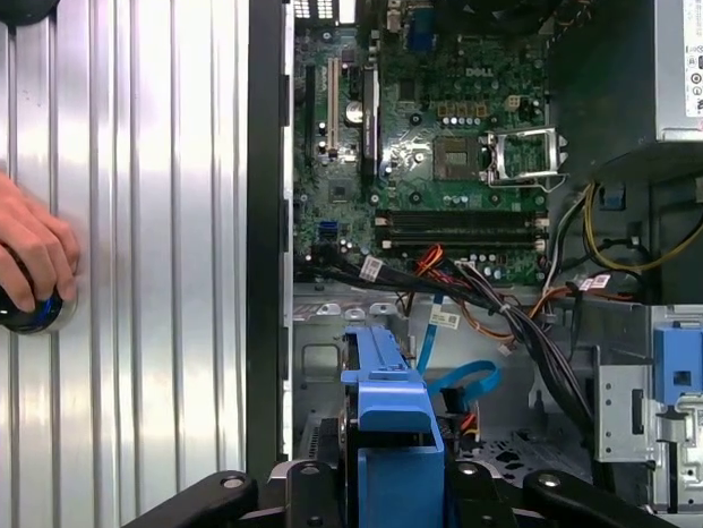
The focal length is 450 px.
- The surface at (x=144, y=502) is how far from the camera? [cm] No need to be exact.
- 44 cm
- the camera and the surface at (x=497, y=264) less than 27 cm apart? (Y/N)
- N
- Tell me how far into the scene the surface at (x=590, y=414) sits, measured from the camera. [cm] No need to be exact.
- 31 cm
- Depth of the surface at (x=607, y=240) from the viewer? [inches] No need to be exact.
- 17 in
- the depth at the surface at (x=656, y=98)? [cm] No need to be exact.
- 29 cm
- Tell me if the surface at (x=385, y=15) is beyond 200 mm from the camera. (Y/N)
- Y
